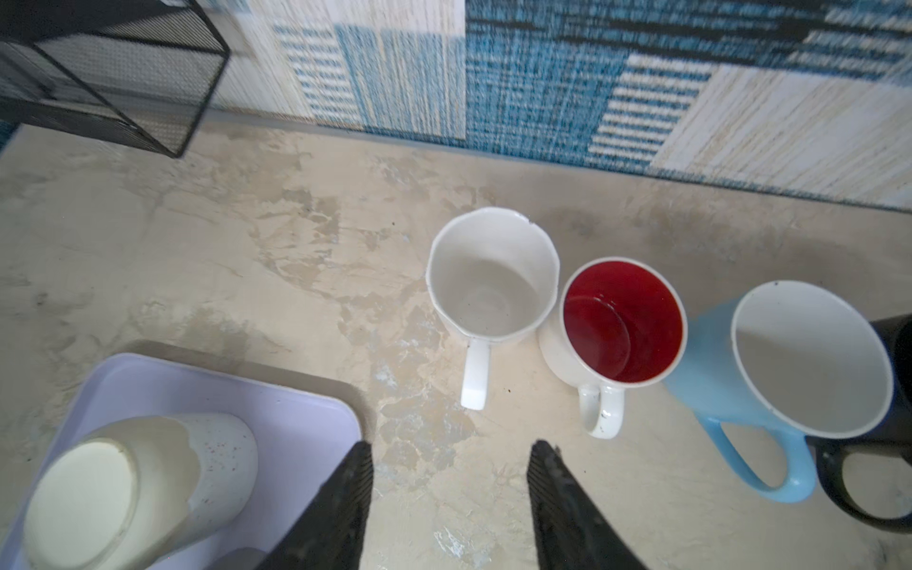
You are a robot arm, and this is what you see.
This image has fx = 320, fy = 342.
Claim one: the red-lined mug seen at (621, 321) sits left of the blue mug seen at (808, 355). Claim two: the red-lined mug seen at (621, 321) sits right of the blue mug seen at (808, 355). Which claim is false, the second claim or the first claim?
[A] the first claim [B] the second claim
B
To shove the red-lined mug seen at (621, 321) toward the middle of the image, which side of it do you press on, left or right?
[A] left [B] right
B
